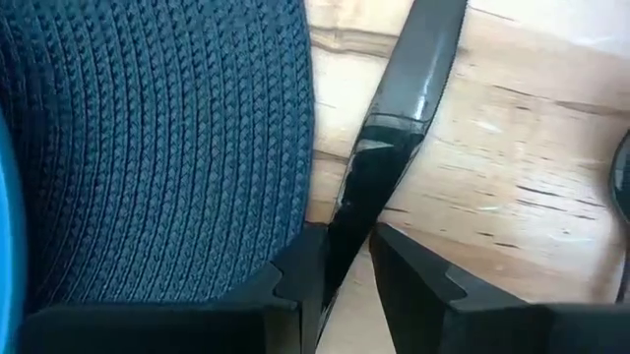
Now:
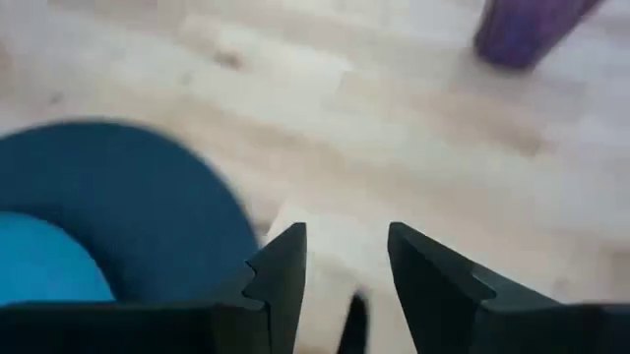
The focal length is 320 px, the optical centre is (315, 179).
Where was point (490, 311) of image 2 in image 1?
on the gripper
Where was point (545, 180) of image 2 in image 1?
out of view
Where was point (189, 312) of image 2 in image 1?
on the gripper
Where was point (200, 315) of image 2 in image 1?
on the gripper
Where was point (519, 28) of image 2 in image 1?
out of view
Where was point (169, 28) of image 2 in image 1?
out of view
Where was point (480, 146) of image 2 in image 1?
out of view
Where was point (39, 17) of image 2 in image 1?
out of view
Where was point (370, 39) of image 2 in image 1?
out of view
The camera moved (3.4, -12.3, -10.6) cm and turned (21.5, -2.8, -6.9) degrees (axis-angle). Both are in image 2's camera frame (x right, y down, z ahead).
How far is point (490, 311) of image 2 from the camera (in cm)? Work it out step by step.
Same point in image 1: it moves with the camera, so can't triangulate
Depth ≈ 5.4 cm
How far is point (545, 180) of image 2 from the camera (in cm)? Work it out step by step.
Same point in image 1: out of view, so can't triangulate
Depth ≈ 24.5 cm
